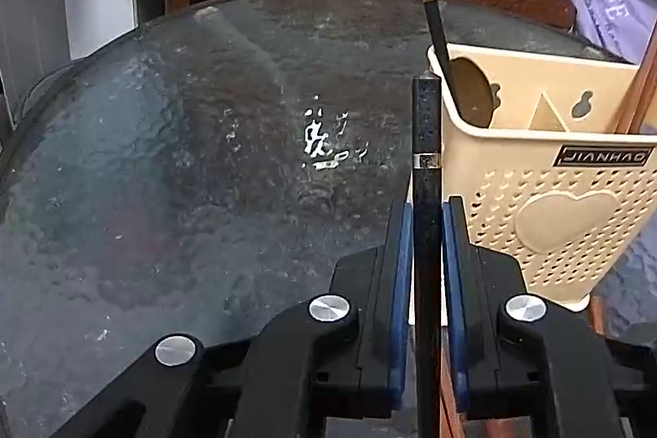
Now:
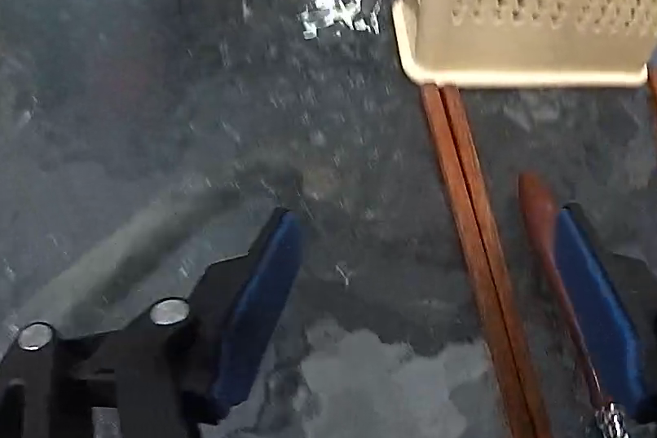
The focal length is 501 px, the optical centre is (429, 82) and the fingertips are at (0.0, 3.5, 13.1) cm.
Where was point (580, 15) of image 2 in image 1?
[532, 279]
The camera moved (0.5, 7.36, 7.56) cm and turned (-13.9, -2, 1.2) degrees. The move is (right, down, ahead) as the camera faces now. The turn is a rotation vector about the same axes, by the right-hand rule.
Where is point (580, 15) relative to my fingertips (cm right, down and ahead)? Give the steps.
Same point in image 1: (532, 279)
Lens distortion: too large to triangulate
Depth by eye ≈ 21.2 cm
Right of the camera ≈ 6.6 cm
Down from the camera ≈ -2.9 cm
Offset = (right, down, depth) - fingertips = (6.6, -2.9, 21.2) - (0.0, 3.5, 13.1) = (6.6, -6.4, 8.1) cm
Would the fingertips close on that exact spot? no
